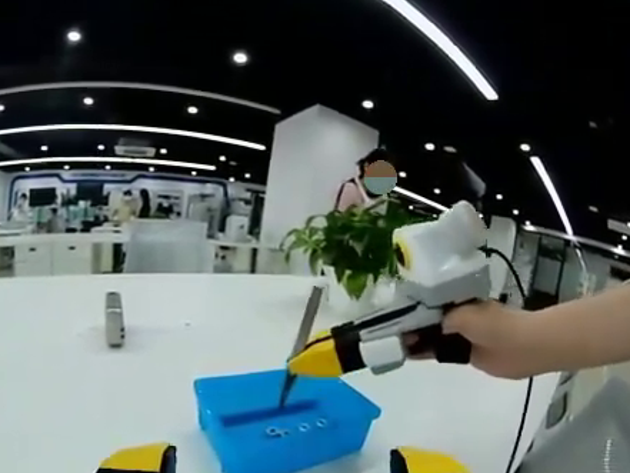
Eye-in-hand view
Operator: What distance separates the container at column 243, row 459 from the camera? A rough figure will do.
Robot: 0.18 m
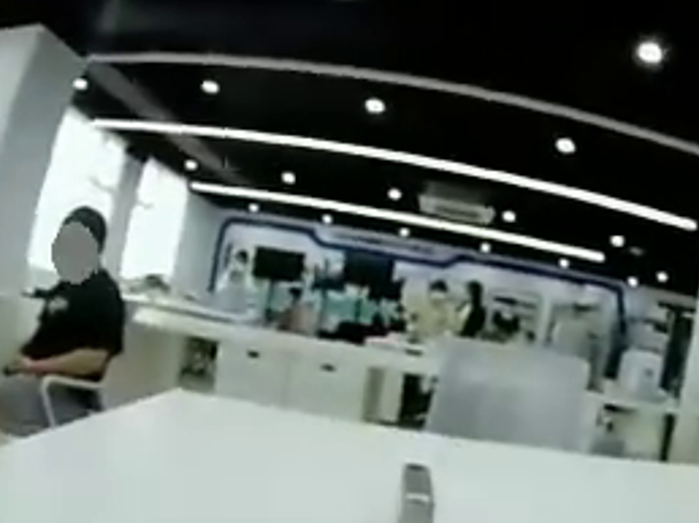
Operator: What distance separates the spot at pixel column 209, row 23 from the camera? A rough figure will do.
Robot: 3.53 m
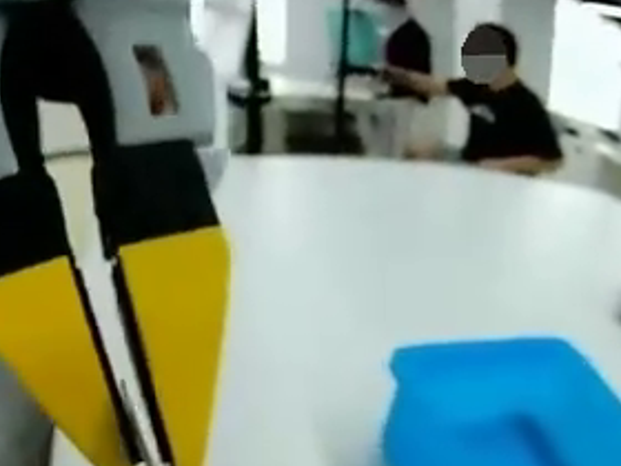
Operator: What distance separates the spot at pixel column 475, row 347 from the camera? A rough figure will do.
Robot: 0.22 m
